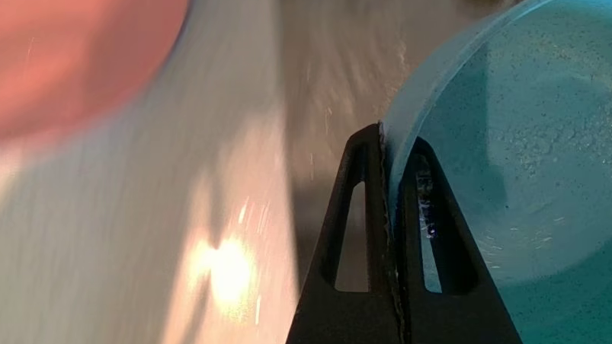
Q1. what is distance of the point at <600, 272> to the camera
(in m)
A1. 0.192

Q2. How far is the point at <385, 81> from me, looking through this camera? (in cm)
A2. 52.2

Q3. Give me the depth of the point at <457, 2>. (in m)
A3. 0.522

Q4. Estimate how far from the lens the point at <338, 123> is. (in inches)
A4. 20.4

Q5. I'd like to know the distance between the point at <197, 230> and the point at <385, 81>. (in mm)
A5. 285

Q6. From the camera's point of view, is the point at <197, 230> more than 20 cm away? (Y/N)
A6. Y

